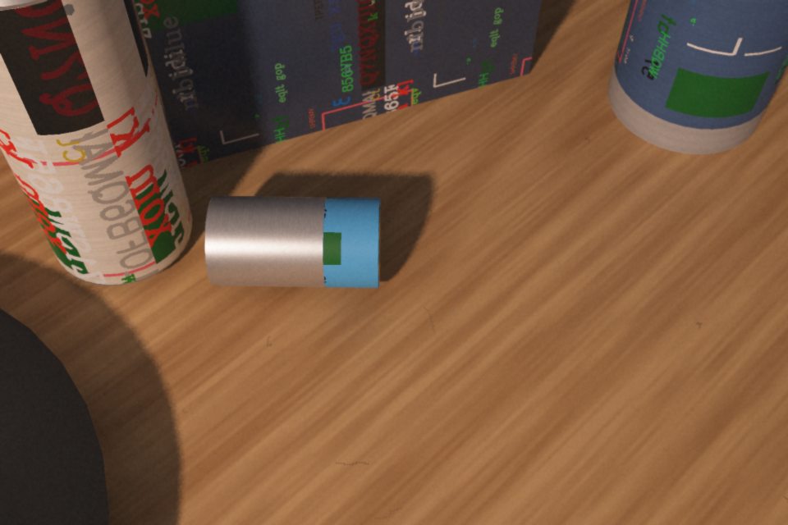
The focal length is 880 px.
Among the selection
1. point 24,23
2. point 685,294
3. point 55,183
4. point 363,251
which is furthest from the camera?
point 685,294

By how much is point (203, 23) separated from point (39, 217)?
0.089m

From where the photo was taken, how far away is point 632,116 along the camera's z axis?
1.232 feet

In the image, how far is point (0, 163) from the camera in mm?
367

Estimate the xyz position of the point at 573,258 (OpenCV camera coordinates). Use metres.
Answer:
(0.069, -0.001, 0.341)

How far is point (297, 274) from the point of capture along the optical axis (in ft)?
1.024

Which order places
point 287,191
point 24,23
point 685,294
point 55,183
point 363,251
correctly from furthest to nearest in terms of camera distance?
point 287,191
point 685,294
point 363,251
point 55,183
point 24,23

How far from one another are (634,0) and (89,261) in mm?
232

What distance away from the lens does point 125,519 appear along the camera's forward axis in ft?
0.917

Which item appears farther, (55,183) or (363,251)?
(363,251)

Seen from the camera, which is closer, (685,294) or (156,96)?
(156,96)

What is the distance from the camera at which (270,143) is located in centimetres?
37.3

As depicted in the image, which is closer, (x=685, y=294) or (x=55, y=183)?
(x=55, y=183)

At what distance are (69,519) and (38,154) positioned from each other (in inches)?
4.33

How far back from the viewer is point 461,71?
15.07 inches

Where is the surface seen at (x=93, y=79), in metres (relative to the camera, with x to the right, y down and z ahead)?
(-0.086, -0.053, 0.253)

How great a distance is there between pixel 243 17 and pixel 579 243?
6.01 inches

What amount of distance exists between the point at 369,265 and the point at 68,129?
4.25 inches

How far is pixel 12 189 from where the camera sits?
35.9 centimetres

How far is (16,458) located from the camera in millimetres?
279

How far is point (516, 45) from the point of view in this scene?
38.3 cm

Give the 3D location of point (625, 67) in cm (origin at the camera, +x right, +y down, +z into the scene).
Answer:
(9.6, -8.1, 36.8)

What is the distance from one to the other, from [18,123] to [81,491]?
0.363 ft
